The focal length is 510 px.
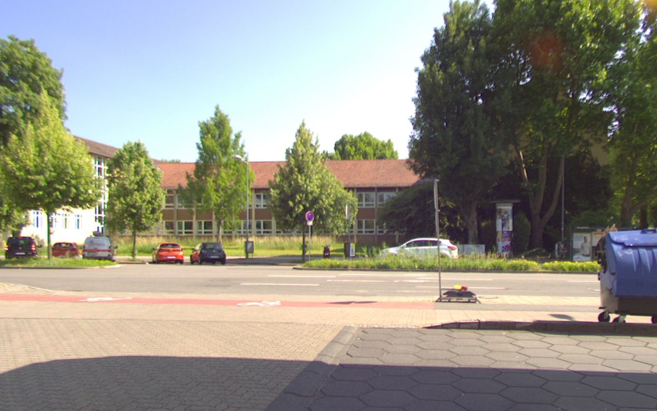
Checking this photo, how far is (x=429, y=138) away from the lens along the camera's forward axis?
36.9 metres

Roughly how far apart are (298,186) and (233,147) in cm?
2477

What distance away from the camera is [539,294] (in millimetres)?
16518

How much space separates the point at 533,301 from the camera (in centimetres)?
1396

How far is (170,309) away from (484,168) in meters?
27.3

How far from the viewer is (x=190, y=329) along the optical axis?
8.69 metres

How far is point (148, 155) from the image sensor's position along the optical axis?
61187mm

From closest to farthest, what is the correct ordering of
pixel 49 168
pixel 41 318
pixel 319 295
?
pixel 41 318 < pixel 319 295 < pixel 49 168

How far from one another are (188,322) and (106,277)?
57.8ft

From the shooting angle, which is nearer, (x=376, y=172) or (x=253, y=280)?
(x=253, y=280)

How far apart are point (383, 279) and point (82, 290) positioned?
466 inches

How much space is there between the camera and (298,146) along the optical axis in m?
32.7

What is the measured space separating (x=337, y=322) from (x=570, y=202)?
4031 centimetres

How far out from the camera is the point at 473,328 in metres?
7.66

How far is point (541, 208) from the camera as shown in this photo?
4077cm

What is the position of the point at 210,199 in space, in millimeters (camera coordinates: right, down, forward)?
(-11353, -518, 50326)

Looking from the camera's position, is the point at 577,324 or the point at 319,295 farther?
the point at 319,295

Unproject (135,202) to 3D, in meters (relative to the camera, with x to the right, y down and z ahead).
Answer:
(-12.61, -0.13, 34.64)

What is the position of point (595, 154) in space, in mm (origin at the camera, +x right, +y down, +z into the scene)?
(23842, -4413, 44379)

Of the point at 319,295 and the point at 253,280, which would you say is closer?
the point at 319,295

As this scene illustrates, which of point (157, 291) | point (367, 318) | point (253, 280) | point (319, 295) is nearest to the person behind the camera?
point (367, 318)

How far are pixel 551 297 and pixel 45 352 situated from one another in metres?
13.8

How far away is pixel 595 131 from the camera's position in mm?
40148
